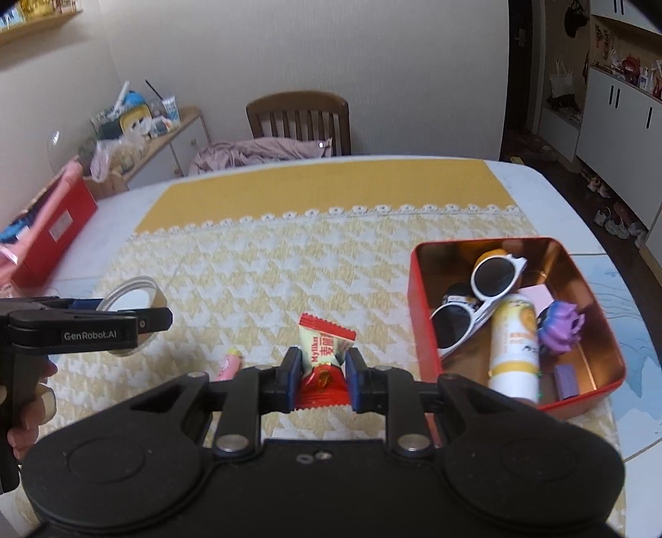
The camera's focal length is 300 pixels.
The camera is separated from the small purple block at 565,377 by 8.4 inches.
The photo places the red-and-cream candy wrapper at 325,352 at a depth of 5.5 inches.
The red tin box at 418,290 lies at roughly 10.2 inches from the camera.
In this image, the depth of the purple flower-shaped toy at 561,327 is roughly 8.4 inches.
Ranking the cream-and-yellow can at 515,344 and the spot at pixel 209,138 by depth, the farther comes out as the spot at pixel 209,138.
Judging by eye, the spot at pixel 574,243 is 13.8 inches from the camera.
